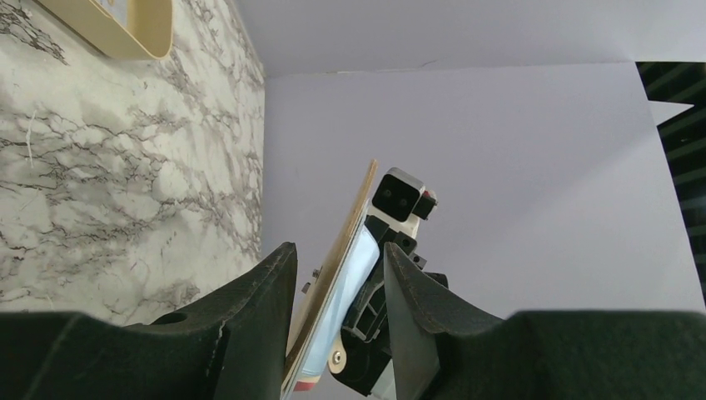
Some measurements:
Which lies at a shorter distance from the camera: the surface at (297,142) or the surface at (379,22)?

the surface at (379,22)

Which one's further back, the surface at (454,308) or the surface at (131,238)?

the surface at (131,238)

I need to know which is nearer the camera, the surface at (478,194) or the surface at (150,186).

the surface at (150,186)

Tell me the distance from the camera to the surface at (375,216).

34.1 cm

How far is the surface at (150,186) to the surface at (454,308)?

38.2 cm

